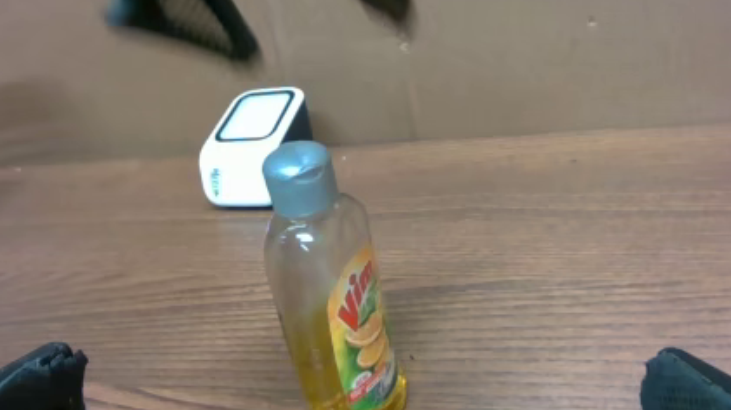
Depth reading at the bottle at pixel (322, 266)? 25.4 centimeters
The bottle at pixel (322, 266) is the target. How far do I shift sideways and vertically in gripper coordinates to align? left by 2.6 centimeters, down by 7.4 centimeters
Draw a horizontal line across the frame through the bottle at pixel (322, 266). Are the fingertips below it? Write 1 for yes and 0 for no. 1
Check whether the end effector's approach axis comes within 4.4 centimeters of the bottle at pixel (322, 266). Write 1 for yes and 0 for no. 0
